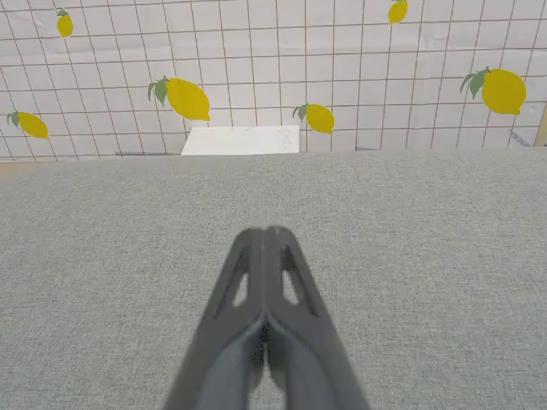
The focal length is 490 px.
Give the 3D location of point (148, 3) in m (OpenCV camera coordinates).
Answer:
(-0.219, -0.353, 0.839)

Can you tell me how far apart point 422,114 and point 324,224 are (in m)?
0.665

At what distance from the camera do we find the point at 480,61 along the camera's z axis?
0.881 metres

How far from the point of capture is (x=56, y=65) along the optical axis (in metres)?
0.912

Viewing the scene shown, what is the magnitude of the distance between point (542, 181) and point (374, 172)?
129 millimetres

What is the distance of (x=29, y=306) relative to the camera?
0.310 m

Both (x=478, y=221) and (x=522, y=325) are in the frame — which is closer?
(x=522, y=325)

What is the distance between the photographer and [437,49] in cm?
87.1

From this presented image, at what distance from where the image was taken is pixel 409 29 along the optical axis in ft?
2.795

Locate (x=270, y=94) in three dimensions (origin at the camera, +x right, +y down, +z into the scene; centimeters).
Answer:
(-0.7, -21.2, 93.2)

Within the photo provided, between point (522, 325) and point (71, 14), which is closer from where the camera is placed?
point (522, 325)

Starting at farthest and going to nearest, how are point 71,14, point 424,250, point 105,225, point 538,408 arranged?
point 71,14
point 105,225
point 424,250
point 538,408

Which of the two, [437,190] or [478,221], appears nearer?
[478,221]

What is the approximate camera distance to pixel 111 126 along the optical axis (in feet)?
3.245

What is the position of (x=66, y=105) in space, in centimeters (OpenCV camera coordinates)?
(-41.9, -20.3, 96.2)

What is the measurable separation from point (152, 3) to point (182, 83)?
152mm

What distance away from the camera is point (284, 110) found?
37.43 inches

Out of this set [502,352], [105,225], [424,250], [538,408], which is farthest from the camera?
[105,225]

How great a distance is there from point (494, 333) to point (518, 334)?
12 millimetres

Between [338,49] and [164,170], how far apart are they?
0.540m

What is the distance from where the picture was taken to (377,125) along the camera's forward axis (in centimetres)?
96.1

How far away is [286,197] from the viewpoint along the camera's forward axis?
39.0 cm

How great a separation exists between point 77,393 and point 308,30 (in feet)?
2.456
